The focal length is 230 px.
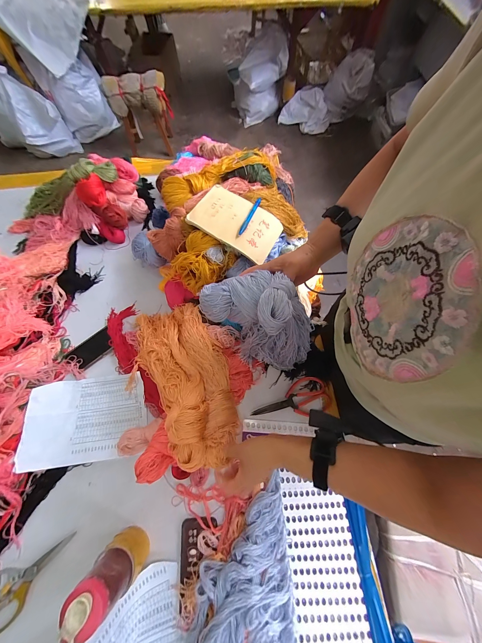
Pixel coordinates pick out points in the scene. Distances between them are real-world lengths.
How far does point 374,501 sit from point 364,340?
20.6 cm

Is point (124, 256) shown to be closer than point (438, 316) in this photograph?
No

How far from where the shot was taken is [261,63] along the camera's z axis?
1819 mm

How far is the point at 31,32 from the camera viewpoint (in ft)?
5.273

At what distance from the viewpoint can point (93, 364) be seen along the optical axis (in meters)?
0.644

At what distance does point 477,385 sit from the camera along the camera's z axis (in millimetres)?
159

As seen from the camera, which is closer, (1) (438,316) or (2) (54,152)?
(1) (438,316)

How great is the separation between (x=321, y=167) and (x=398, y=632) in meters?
2.316

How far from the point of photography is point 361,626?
0.442 meters

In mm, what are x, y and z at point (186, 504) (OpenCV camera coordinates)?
(-125, 417, 523)

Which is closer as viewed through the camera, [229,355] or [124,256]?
[229,355]

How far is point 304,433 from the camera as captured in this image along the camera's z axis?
567mm

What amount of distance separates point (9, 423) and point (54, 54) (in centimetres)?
264.6

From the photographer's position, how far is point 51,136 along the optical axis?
1.891 metres

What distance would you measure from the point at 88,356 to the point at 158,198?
24.93 inches

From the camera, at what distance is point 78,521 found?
1.681 ft

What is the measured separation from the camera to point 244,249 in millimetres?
526

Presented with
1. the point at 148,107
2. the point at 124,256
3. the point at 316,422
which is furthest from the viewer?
the point at 148,107

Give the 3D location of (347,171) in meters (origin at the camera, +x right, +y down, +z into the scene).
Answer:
(0.860, -1.210, 1.841)

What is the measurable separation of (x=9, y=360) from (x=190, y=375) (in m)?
0.501

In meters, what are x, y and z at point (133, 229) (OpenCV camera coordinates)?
(-0.397, -0.339, 0.847)

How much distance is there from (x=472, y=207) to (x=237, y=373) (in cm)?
51.4

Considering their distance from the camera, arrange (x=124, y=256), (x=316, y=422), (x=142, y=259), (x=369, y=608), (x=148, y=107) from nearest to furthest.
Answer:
1. (x=316, y=422)
2. (x=369, y=608)
3. (x=142, y=259)
4. (x=124, y=256)
5. (x=148, y=107)
